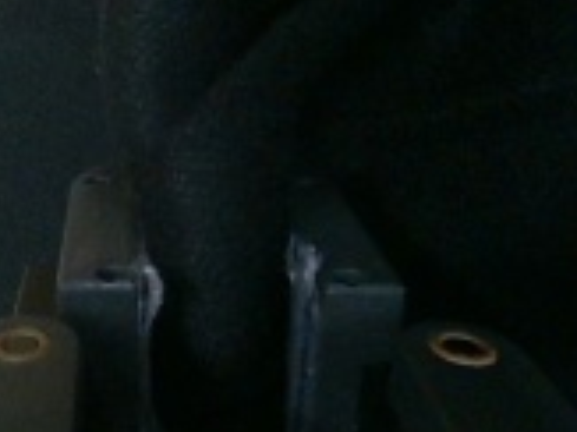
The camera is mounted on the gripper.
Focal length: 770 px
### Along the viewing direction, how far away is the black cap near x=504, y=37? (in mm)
About 122mm

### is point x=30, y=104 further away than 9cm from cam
Yes

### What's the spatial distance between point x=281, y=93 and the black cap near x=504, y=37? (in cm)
About 4.5cm

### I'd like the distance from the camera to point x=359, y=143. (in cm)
About 12.2cm

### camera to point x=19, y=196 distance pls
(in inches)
About 5.3in

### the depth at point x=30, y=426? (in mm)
About 60mm

